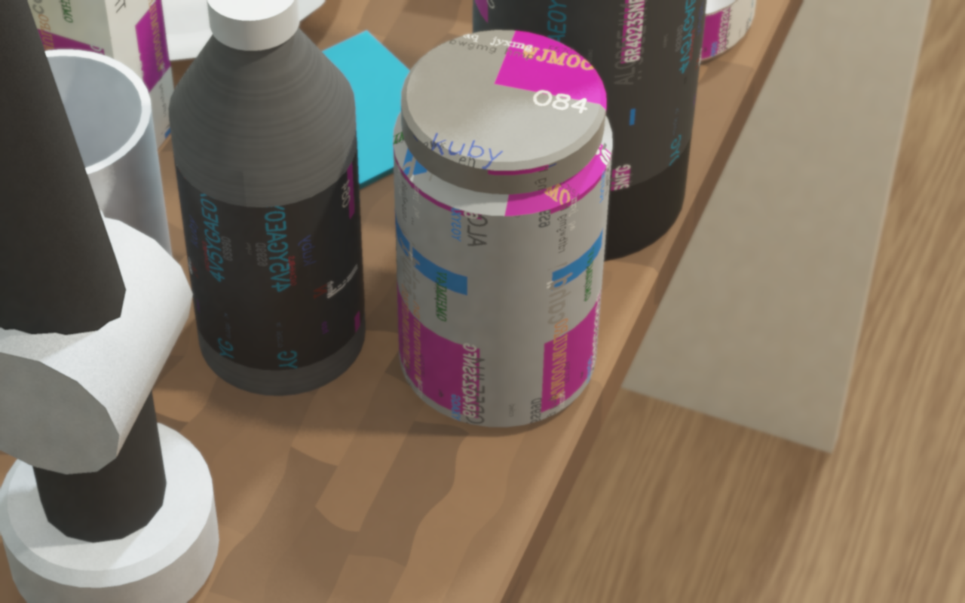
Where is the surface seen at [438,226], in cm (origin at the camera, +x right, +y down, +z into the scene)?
(-1.5, -2.5, 72.3)

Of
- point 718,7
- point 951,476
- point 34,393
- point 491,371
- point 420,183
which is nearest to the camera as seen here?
point 34,393

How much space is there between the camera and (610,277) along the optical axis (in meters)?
0.85

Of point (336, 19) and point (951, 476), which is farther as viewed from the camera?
point (951, 476)

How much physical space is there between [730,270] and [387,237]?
0.90 metres

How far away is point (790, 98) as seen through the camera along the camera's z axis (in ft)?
5.18

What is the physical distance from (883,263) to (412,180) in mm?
1333

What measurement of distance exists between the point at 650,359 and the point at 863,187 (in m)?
0.31

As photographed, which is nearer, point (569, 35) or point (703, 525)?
point (569, 35)

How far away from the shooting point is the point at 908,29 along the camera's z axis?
149.5 cm

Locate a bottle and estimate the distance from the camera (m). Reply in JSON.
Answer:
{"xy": [270, 201], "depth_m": 0.732}

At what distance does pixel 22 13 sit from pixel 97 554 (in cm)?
21.2

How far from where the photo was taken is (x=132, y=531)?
72.2 cm

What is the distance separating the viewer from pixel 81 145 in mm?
821

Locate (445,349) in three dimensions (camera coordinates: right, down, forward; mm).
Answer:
(-13, 17, 768)

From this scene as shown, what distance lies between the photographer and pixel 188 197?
74.9 centimetres

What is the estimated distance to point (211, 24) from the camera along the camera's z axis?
2.317 ft

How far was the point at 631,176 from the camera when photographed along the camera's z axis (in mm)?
825
